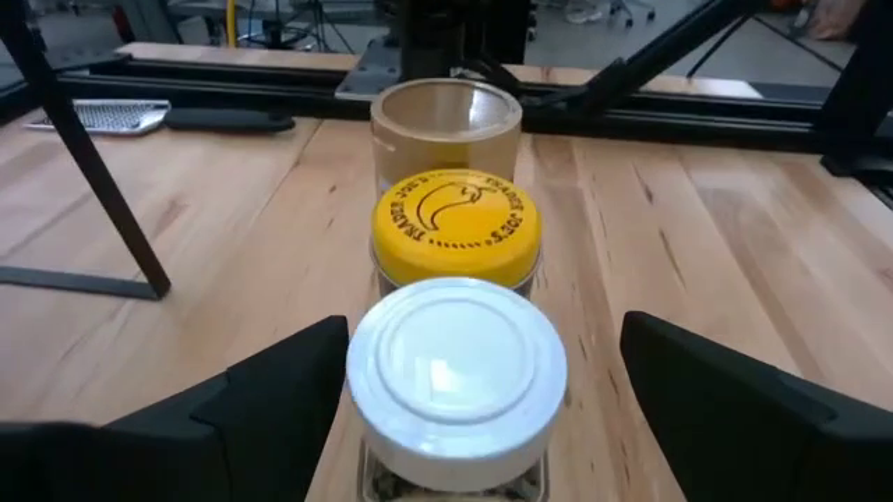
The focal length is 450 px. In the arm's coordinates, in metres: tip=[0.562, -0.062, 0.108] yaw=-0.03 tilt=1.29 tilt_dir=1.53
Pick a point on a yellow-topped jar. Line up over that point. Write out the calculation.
Yellow-topped jar: pixel (456, 225)
Where the gripper would land: (492, 334)
Gap right in the image ~ -0.009 m
Gap up in the image ~ 0.028 m
Image right, in the arm's axes = (cos(yaw), sin(yaw)) = (cos(-0.03), sin(-0.03)) = (1.000, -0.030)
Image up, in the arm's axes = (-sin(yaw), cos(yaw)) = (0.030, 1.000)
Move = gap right * image right + gap up * image up = -0.009 * (1.000, -0.030) + 0.028 * (0.030, 1.000) = (-0.008, 0.028) m
Target = tip + move = (0.562, -0.062) + (-0.008, 0.028) = (0.554, -0.034) m
Length of the move = sqrt((-0.008)**2 + 0.028**2) = 0.029 m
Lined up before the move (within 0.02 m)? 0.029 >= 0.02, so no
